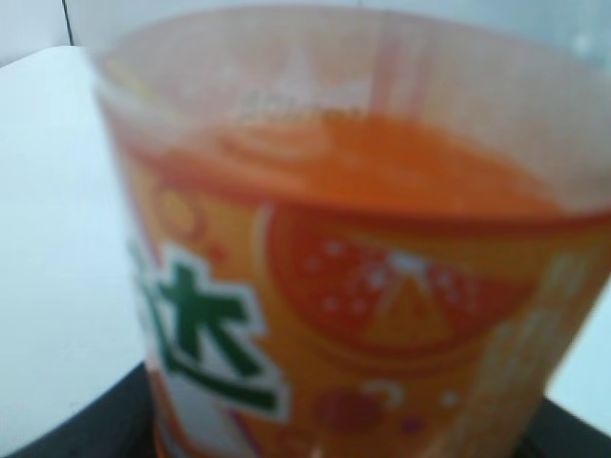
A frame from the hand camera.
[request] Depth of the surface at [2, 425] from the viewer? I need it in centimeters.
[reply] Roughly 19.3 cm from the viewpoint.
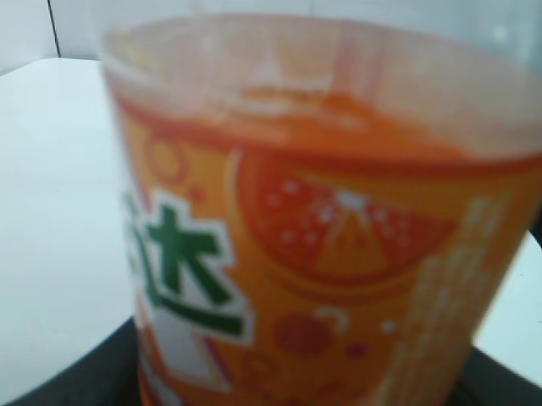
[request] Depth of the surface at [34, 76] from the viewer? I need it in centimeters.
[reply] Roughly 57.1 cm from the viewpoint.
